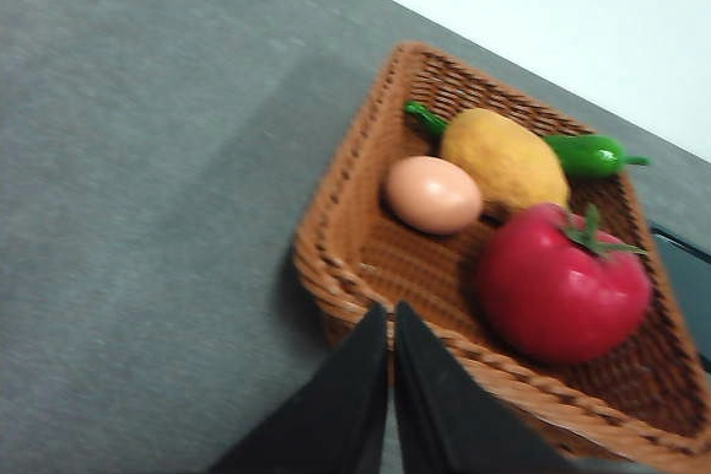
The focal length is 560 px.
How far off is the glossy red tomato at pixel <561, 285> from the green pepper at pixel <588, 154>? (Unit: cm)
17.3 cm
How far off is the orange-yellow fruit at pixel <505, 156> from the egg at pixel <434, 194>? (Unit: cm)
6.2 cm
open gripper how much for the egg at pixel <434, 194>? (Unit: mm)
43 mm
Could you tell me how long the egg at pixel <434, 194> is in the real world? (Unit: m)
0.061 m
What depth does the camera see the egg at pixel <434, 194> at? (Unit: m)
0.311 m
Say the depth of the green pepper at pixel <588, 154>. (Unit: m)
0.397 m
